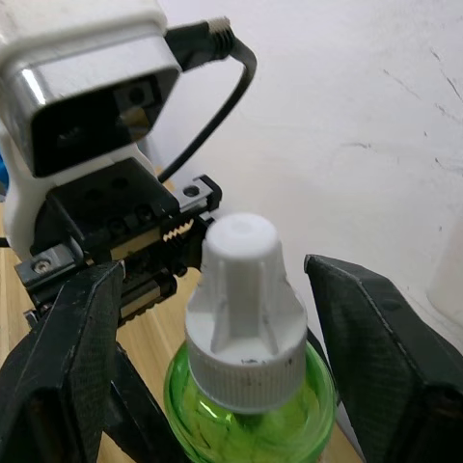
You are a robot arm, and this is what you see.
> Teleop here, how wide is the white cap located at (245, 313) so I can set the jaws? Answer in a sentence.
The true width of the white cap located at (245, 313) is 2.8 centimeters.
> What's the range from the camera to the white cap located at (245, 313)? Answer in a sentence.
The white cap located at (245, 313) appears at a camera distance of 8.4 centimeters.
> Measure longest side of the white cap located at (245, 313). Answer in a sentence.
The true length of the white cap located at (245, 313), not its pixel size, is 4.6 centimeters.
